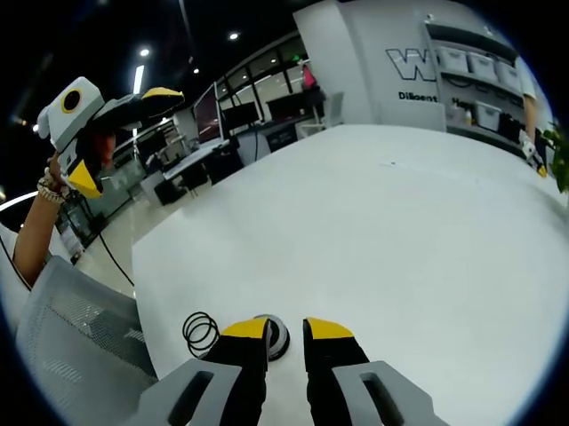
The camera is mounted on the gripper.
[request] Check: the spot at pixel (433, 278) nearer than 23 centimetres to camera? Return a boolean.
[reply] true
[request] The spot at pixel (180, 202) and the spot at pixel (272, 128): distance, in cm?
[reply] roughly 210.5 centimetres
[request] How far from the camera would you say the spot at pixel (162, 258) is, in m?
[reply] roughly 0.318 metres
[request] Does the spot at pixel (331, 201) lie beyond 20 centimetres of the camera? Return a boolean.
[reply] true
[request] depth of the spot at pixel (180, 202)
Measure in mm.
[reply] roughly 2929 millimetres
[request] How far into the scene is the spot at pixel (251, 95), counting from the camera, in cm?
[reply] roughly 345.4 centimetres
